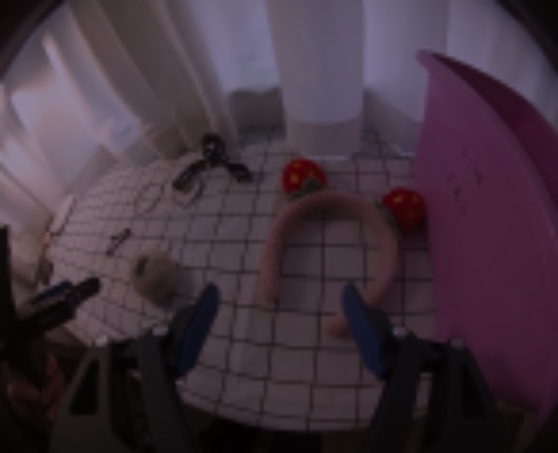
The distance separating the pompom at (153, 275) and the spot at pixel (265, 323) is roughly 5.4 in.
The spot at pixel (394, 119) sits 10.1 in from the camera.
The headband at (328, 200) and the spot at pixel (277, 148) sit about 5.7 in from each other.
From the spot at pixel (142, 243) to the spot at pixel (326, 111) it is 12.7 in.
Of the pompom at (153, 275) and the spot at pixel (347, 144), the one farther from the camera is the spot at pixel (347, 144).
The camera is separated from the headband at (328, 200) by 9.2 in.
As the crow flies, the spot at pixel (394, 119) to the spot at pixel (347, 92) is 4.2 in.
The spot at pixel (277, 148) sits 12.6 in from the camera.
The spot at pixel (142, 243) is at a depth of 11.2 in.
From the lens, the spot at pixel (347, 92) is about 8.1 in away.
